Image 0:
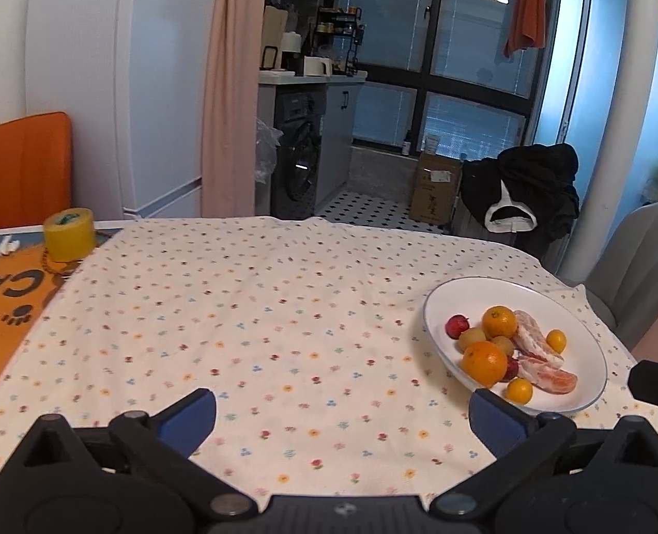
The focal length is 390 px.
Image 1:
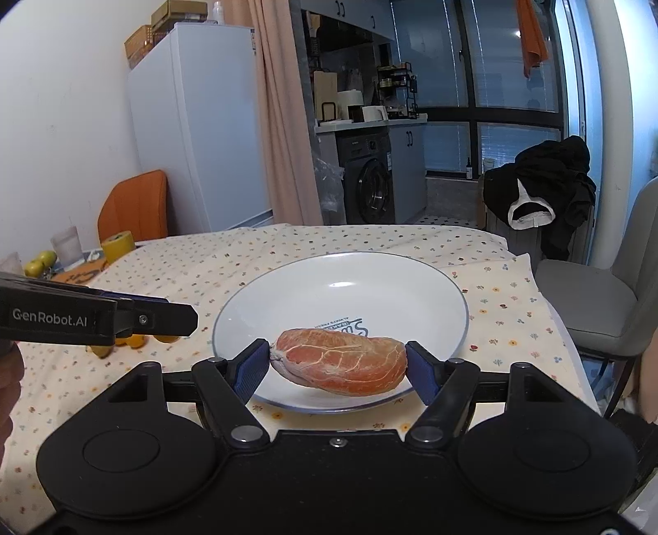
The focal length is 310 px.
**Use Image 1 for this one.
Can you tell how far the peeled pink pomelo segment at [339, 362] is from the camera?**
0.4 ft

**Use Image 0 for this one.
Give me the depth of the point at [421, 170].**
8.1 ft

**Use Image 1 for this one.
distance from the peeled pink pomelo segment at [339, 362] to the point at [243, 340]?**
0.5 ft

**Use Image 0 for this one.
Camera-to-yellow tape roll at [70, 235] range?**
1.4 ft

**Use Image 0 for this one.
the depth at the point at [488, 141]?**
8.5 ft

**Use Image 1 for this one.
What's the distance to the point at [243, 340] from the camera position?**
0.8 ft

